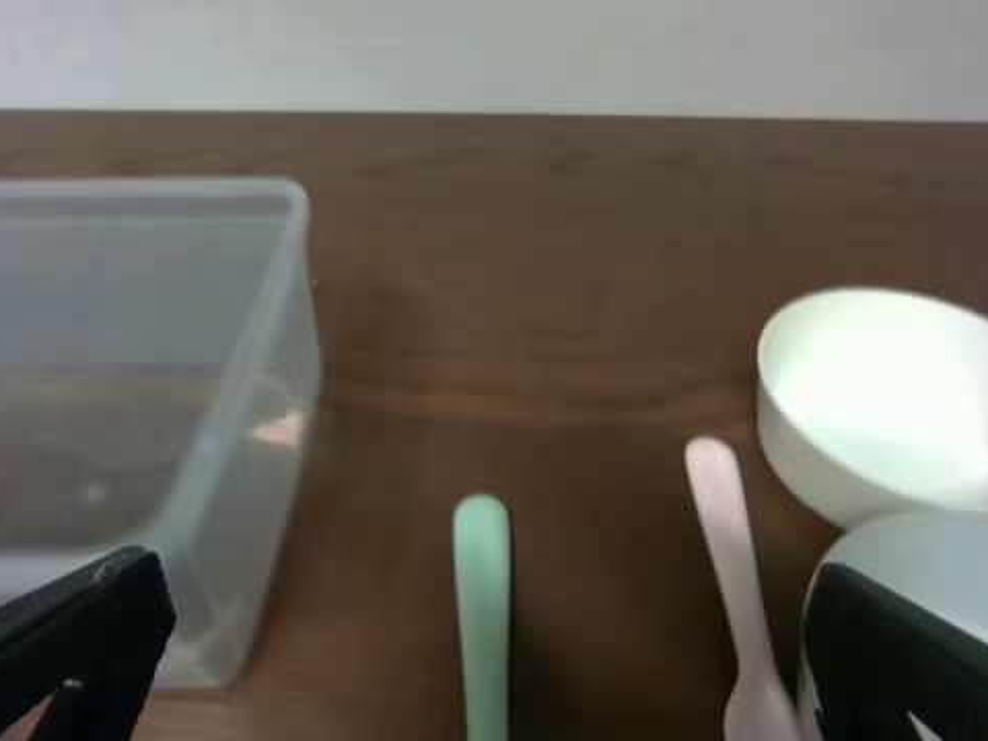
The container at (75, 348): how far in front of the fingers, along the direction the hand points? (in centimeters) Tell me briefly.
23.6 centimeters in the pointing direction.
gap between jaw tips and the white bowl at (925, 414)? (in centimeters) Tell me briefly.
It measures 29.8 centimeters.
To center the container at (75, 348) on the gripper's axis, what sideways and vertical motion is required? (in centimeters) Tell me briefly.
Go 20.5 centimeters left and 5.9 centimeters down.
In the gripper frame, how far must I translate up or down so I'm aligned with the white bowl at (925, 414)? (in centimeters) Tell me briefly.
Move the gripper 7.7 centimeters down.
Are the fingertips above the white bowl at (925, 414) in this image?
No.
